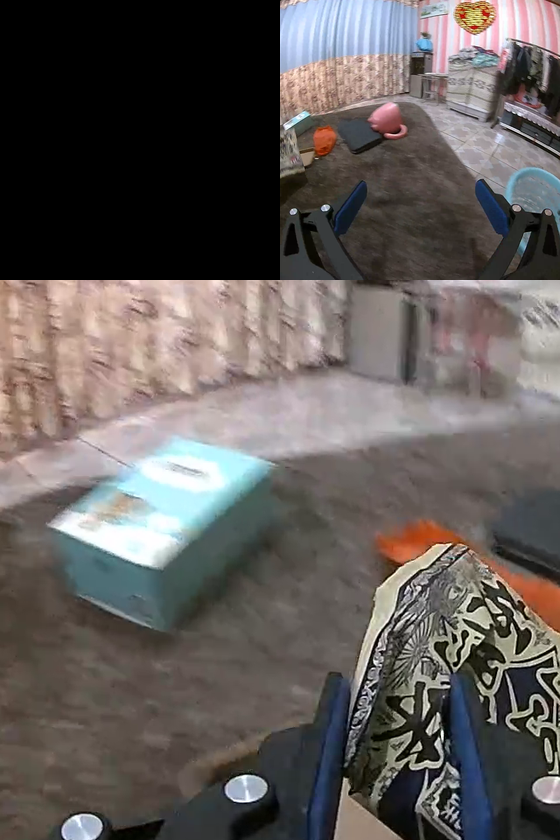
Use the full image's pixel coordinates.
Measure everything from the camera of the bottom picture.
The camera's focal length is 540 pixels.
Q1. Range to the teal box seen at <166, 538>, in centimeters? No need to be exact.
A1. 26

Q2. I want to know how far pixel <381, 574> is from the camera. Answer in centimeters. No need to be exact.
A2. 29

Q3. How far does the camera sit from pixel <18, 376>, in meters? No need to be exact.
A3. 1.93

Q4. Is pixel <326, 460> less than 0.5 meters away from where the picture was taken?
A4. Yep.

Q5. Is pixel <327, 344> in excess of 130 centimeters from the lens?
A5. Yep.

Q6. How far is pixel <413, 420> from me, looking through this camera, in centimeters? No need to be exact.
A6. 212

